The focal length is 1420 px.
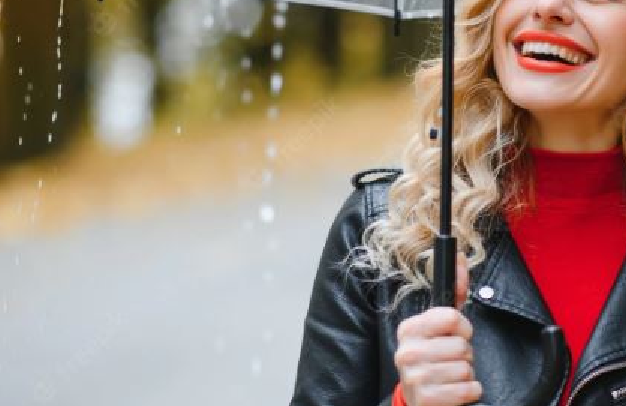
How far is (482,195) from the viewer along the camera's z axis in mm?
2613

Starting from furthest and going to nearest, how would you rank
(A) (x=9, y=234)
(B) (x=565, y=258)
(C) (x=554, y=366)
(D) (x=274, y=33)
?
(D) (x=274, y=33)
(A) (x=9, y=234)
(B) (x=565, y=258)
(C) (x=554, y=366)

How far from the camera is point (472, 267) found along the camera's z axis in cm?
254

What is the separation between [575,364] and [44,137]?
13276 millimetres

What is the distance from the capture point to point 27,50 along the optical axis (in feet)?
46.8

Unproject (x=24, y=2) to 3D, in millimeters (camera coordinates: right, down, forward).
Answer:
(-2831, -1973, 14048)

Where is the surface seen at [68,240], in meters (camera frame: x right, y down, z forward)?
(-2.11, 0.32, 12.39)

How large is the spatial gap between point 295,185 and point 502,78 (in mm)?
11112

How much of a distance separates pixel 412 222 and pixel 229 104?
1574 cm

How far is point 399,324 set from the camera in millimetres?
2436

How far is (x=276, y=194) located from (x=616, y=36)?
10809 mm

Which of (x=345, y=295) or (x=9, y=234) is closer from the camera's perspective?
(x=345, y=295)

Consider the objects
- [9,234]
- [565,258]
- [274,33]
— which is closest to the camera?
[565,258]

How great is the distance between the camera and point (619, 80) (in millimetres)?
2626

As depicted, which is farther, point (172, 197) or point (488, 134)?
point (172, 197)

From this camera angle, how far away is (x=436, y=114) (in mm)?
2856

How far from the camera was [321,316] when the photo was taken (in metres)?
2.57

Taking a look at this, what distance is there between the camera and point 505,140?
2.69 metres

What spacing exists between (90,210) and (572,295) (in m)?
11.1

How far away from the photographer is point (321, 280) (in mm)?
2589

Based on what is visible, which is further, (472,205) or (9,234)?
(9,234)

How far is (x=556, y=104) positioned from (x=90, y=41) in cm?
1394

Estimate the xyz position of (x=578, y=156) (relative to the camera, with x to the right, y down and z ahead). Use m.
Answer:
(0.50, -0.09, 2.68)
